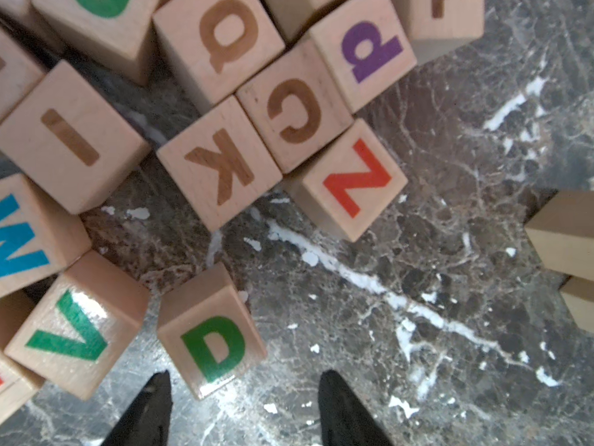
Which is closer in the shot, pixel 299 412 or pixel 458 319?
pixel 299 412

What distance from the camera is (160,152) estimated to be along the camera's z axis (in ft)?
0.27

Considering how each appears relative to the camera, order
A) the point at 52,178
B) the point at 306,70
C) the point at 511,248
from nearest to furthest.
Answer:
the point at 52,178 < the point at 306,70 < the point at 511,248

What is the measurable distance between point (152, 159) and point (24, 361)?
0.246 feet

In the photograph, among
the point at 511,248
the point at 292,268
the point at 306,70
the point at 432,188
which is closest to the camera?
the point at 306,70

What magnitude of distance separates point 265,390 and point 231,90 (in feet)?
0.41

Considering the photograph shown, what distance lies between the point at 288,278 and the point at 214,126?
0.242 ft

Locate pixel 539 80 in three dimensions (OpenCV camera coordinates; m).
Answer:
(0.116, -0.066, 0.172)

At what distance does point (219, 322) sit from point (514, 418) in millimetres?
194

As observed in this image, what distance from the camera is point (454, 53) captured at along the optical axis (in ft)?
0.50

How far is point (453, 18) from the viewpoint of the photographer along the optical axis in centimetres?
11.3

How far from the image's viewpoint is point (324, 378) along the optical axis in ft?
0.31

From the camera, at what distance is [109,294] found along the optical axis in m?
0.09

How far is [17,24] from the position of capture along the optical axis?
73 millimetres

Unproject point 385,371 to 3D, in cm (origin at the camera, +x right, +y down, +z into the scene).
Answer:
(4.2, 7.0, 16.4)

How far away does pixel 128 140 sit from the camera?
7.9 cm

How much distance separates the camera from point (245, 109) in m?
0.09

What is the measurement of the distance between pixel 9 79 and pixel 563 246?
231 millimetres

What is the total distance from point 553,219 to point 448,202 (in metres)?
0.05

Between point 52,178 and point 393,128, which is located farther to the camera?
point 393,128

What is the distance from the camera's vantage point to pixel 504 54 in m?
0.16

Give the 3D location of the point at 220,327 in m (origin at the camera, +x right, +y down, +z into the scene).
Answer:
(-0.026, 0.033, 0.097)

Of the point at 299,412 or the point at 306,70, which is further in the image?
the point at 299,412
